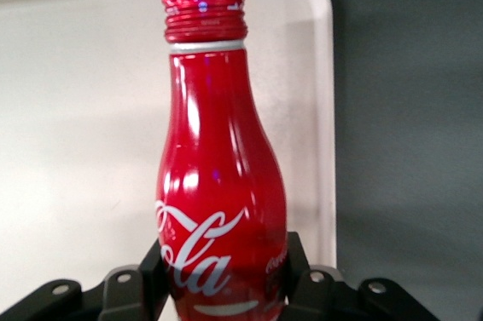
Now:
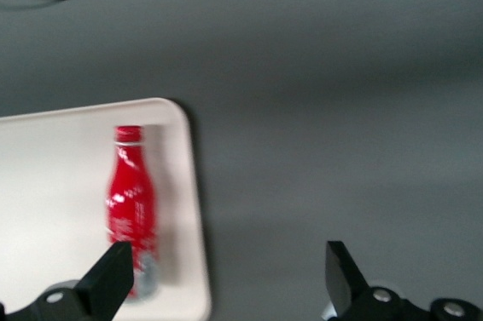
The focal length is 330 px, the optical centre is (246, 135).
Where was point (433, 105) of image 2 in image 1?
out of view
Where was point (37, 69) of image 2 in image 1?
out of view
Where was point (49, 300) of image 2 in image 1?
on the gripper
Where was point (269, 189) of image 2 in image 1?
out of view
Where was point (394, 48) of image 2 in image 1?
out of view
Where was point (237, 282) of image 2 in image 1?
out of view
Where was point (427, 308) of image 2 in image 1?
on the gripper
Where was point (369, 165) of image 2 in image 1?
out of view
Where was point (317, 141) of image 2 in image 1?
out of view
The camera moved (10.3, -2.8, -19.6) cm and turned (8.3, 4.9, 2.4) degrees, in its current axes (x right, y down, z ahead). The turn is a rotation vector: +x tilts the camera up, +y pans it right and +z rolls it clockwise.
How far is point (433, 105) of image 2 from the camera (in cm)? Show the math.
Match in image 1: out of view, so can't triangulate
Depth by eye ≈ 32.3 cm
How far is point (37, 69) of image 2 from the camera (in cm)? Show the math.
Match in image 1: out of view, so can't triangulate
Depth by eye ≈ 38.4 cm
